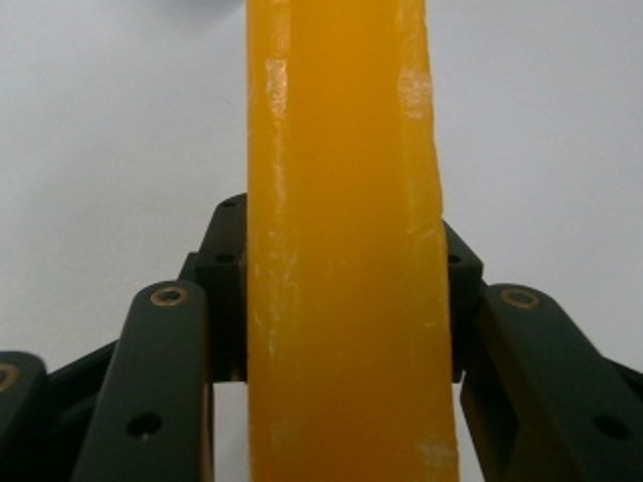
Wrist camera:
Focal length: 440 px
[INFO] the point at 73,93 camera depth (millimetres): 187
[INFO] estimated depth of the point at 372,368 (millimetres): 71
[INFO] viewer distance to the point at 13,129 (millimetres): 181
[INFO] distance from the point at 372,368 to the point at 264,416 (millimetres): 19
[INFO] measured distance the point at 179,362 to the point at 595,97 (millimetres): 230
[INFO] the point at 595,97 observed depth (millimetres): 214
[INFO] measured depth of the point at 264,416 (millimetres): 69
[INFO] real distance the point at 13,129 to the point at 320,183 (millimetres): 177
